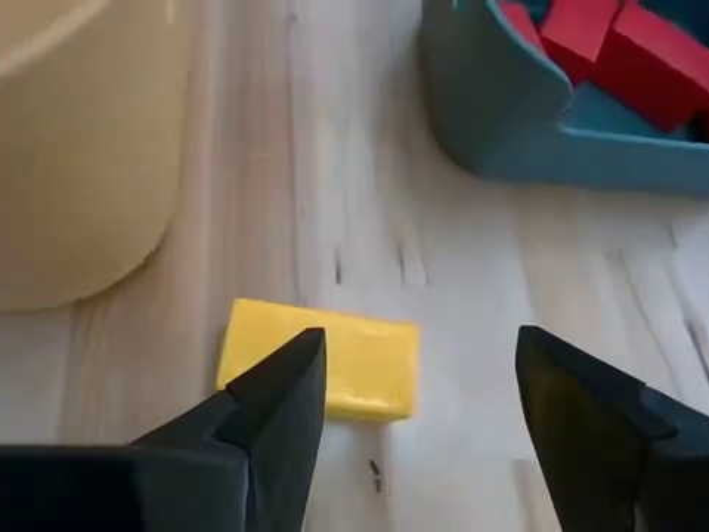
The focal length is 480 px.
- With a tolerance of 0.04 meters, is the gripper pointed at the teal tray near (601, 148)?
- No
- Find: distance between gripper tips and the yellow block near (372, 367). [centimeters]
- About 4.5 centimeters
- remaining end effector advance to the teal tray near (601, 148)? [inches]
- About 3.7 inches
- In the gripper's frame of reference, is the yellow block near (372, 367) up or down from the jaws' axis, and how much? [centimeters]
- Down: 2.6 centimeters
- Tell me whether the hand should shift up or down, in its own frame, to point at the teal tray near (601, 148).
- Up
